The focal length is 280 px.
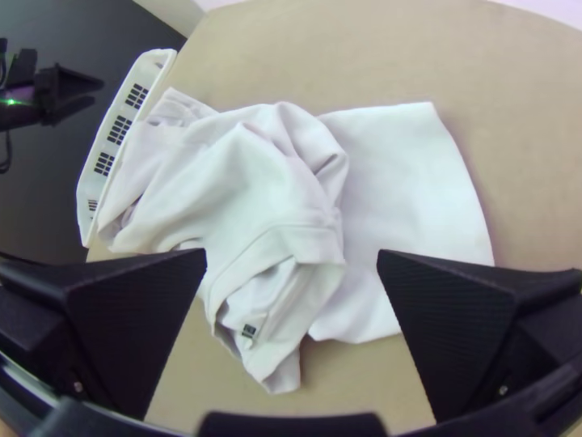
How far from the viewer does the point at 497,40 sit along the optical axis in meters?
0.16

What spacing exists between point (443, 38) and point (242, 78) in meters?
0.26

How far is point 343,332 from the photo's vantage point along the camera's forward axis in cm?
19.4

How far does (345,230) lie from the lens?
215 mm

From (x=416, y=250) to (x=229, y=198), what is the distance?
0.473 feet

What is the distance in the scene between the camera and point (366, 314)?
192 mm

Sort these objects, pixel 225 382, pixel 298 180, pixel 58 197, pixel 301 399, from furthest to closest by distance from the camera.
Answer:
pixel 58 197 > pixel 225 382 > pixel 301 399 > pixel 298 180

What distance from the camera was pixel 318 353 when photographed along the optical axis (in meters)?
0.21

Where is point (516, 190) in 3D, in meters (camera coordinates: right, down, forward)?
(0.156, -0.014, 0.146)

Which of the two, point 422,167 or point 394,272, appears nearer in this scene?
point 394,272

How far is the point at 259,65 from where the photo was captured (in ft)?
1.06

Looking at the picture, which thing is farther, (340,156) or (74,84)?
(74,84)

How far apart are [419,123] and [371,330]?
15.6 centimetres

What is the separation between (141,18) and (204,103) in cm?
125.0

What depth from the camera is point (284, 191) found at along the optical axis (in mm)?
177

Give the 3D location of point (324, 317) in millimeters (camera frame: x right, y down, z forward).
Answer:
(25, 76, 202)

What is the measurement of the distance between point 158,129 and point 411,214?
322 mm

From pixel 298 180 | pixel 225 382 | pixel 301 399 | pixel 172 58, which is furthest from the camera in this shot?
pixel 172 58

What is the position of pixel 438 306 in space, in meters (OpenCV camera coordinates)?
(0.040, 0.025, 0.067)

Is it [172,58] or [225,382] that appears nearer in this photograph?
[225,382]

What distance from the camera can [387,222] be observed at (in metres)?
0.20

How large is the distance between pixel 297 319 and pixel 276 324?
0.01 m

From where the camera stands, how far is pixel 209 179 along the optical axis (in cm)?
20.6
